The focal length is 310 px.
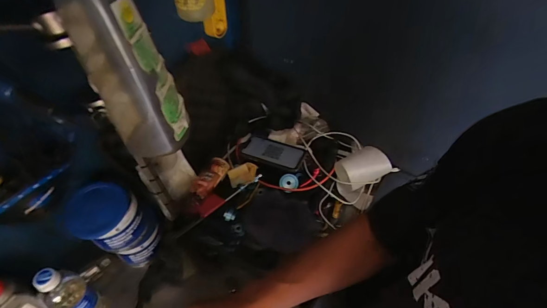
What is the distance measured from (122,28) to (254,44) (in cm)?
57.9

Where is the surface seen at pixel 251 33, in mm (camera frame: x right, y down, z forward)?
(-52, -279, 726)

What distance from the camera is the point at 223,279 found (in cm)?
60.8

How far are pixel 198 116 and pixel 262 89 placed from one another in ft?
0.519

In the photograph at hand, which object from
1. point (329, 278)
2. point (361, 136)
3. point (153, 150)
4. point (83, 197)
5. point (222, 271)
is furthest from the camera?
point (361, 136)

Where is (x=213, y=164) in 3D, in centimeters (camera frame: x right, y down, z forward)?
(-13.7, 2.4, 71.6)

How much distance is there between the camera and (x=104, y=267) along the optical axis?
2.137 ft

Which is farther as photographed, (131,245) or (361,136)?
(361,136)

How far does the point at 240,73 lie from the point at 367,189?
39.6 centimetres

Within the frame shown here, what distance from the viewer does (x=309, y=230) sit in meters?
0.604

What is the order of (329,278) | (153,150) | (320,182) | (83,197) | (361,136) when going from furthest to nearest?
1. (361,136)
2. (320,182)
3. (83,197)
4. (329,278)
5. (153,150)

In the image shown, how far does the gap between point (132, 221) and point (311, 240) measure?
33.0cm

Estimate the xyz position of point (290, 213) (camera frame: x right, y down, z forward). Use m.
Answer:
(0.034, 0.115, 0.608)

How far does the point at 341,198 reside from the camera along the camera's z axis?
0.756 meters

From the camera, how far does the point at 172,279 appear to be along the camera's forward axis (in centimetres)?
61.9

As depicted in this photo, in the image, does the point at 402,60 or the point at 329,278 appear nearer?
the point at 329,278

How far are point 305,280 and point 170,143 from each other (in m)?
0.291

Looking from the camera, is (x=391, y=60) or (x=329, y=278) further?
(x=391, y=60)

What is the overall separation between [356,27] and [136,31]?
0.565 meters

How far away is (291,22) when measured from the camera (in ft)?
2.076

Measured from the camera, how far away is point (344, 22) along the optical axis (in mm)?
656

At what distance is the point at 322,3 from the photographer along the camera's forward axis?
0.558 m

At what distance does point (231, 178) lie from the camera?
0.729 metres
